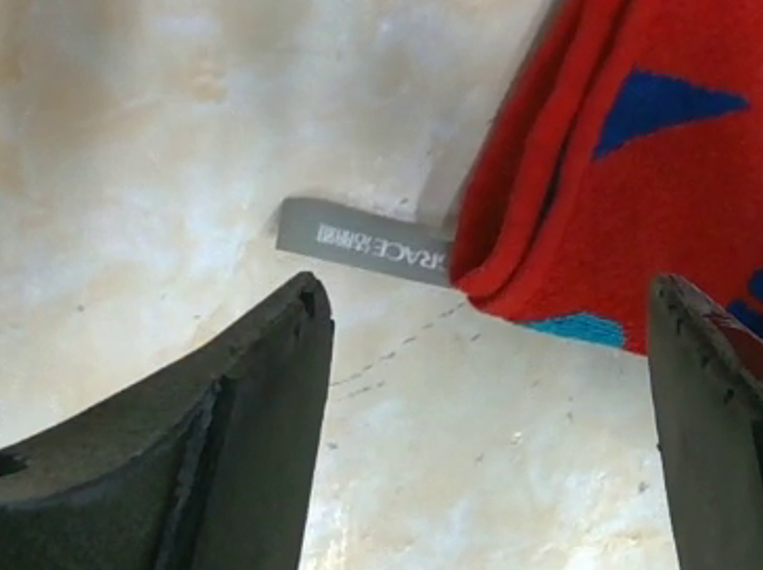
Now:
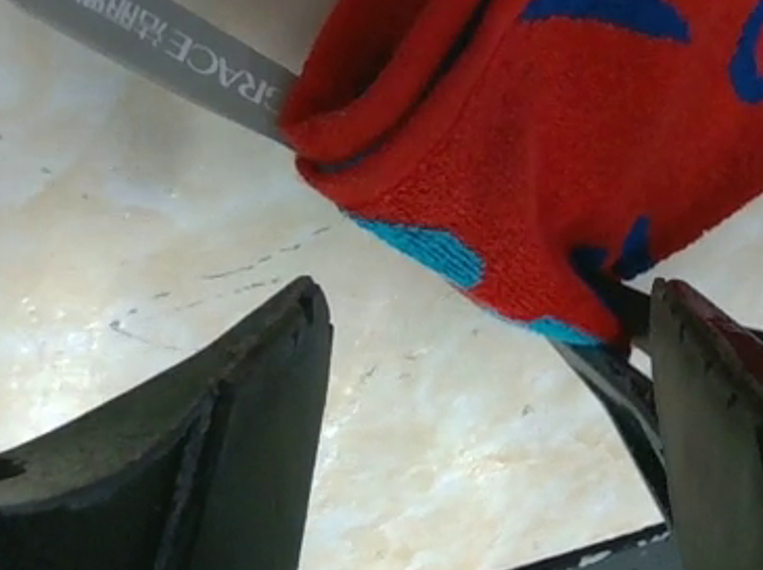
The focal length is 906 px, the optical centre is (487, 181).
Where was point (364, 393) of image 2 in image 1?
[480, 476]
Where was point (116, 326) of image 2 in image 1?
hidden
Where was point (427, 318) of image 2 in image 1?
[519, 406]
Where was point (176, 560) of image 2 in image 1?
on the gripper
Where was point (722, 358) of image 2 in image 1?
on the gripper
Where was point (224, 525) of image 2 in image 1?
on the gripper
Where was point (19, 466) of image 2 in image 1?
on the gripper
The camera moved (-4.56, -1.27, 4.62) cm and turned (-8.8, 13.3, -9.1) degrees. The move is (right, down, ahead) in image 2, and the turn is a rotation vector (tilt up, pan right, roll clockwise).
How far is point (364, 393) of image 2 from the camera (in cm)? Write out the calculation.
In image 1: (480, 476)
Lens distortion: small
With the camera's turn undone = (480, 476) rotated by (8.8, -13.3, 9.1) degrees = (234, 314)
Disparity in x = 234 - 364 = -130 px
Pixels from centre = 234 - 487 = -253 px
Depth = (focal length × move right - pixels from centre × move ahead) / disparity = (906 × (-4.56) - (-253) × 4.62) / (-130) = (-4131.36 - (-1168.86)) / (-130) = -2962.5 / (-130) = 22.8 cm
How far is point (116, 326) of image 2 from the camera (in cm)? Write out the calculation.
In image 1: hidden, so can't triangulate
Estimated depth ≈ 17.2 cm
